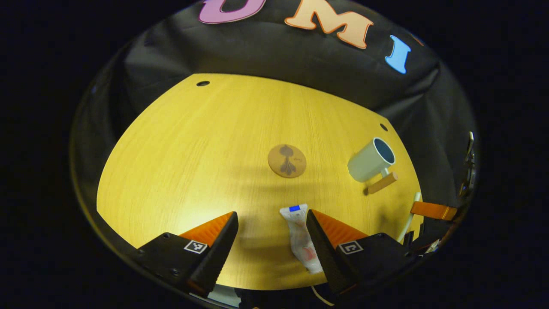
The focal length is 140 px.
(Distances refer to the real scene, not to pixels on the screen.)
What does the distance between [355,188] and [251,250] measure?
28.8 cm

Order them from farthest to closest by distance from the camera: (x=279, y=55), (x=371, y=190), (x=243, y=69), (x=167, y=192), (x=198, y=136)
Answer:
(x=243, y=69)
(x=279, y=55)
(x=198, y=136)
(x=371, y=190)
(x=167, y=192)

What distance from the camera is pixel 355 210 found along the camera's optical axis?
0.259 m

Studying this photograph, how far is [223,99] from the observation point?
39.6 centimetres

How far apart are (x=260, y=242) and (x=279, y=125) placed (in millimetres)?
327

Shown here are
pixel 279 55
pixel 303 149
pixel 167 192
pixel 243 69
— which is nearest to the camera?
pixel 167 192

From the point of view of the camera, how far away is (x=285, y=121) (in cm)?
39.4

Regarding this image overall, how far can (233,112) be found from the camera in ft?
1.211

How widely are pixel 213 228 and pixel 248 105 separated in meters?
0.397

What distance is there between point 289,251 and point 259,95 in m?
0.517

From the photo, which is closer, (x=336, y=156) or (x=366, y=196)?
(x=366, y=196)

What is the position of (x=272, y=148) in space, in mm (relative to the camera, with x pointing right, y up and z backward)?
(-2, 24, -324)

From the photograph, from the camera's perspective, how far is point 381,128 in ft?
1.692

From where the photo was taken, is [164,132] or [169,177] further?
[164,132]

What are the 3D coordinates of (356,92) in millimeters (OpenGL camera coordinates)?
(415, 368, -529)

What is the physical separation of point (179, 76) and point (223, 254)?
0.777 metres

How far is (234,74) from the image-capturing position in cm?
51.8

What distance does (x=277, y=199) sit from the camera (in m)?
0.252

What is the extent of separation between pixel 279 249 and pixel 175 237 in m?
0.185

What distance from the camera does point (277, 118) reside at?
393 millimetres

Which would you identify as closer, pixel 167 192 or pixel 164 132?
pixel 167 192

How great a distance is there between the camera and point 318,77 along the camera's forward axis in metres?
0.500

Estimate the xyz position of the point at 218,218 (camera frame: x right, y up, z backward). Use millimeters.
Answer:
(-59, -73, -123)
